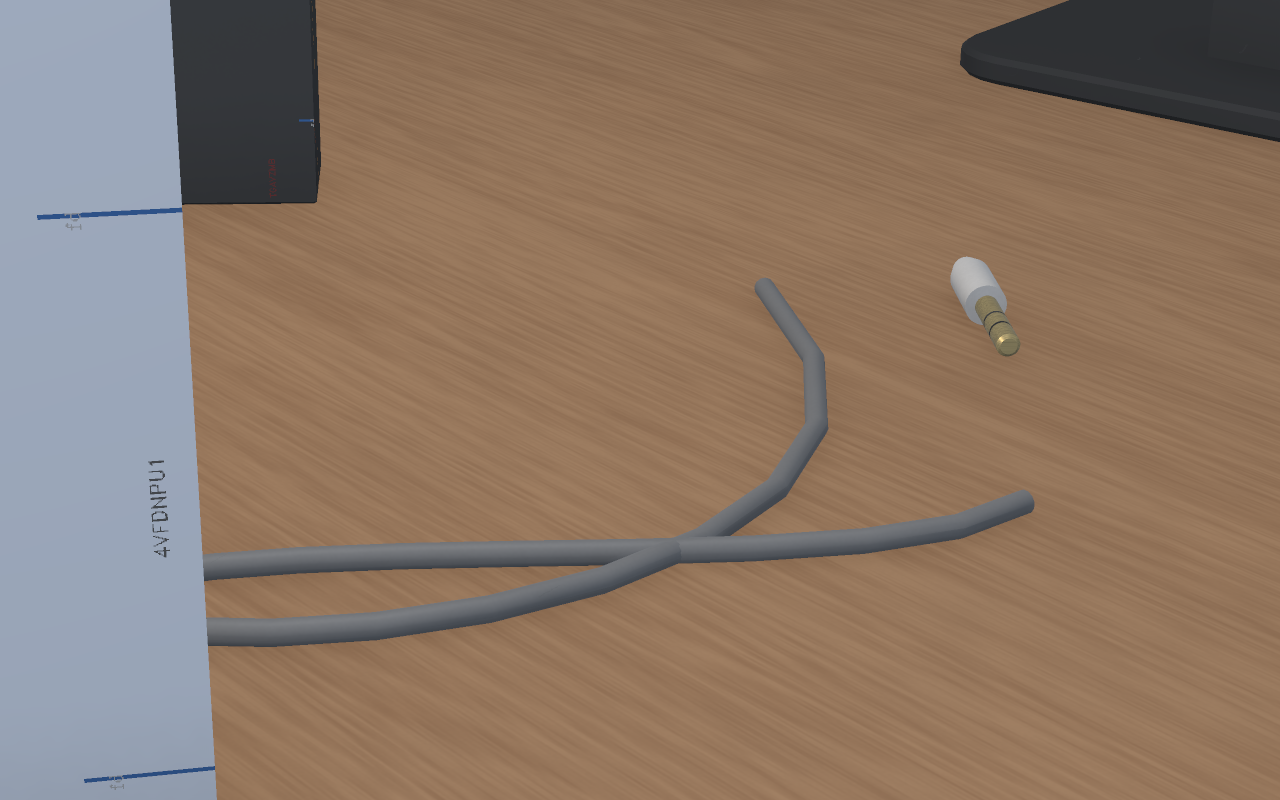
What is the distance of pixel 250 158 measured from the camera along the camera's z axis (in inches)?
28.77

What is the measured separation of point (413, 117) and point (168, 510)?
46.5 centimetres

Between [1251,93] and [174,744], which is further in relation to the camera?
[1251,93]

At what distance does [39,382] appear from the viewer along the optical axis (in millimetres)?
363

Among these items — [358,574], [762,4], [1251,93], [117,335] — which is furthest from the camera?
[762,4]

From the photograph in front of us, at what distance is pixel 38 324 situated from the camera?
0.36 metres

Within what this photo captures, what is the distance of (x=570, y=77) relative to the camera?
0.88 meters

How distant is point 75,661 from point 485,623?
0.405 ft

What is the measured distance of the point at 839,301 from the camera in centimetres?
66.8

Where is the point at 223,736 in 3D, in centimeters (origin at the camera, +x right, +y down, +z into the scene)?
(-7.8, 6.3, 45.0)

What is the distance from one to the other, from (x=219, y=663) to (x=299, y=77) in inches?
11.38

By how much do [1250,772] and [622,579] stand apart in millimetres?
134

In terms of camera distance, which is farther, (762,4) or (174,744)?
(762,4)

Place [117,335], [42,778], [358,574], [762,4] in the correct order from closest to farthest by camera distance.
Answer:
1. [117,335]
2. [42,778]
3. [358,574]
4. [762,4]

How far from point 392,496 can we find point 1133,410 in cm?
18.8

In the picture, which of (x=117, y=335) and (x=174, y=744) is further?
(x=174, y=744)

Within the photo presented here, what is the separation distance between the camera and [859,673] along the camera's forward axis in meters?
0.48

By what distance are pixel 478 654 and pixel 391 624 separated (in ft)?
0.06

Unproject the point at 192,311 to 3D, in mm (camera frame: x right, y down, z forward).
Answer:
(-121, -24, 652)

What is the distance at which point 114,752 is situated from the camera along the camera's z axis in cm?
39.0

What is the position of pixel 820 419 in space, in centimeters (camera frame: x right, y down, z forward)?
(4.3, 0.5, 57.8)

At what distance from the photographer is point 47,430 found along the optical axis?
14.42 inches

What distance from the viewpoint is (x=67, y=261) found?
14.05 inches
